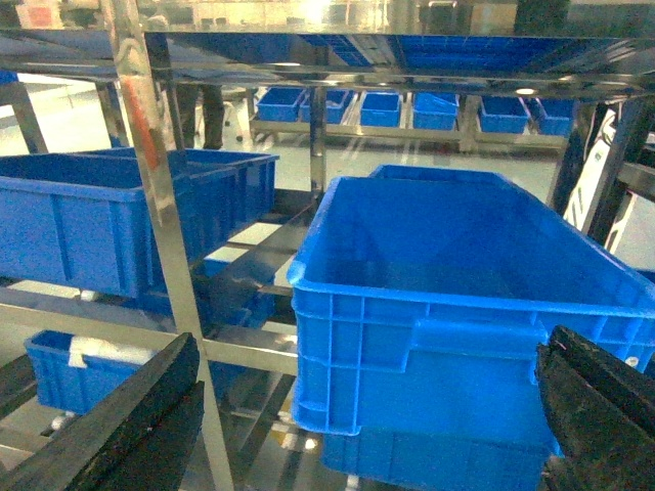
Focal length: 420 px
<question>What's the distance between the gripper's fingertips and the blue tray seen at (422, 331) in centimeters? Number only.</question>
<answer>25.0</answer>
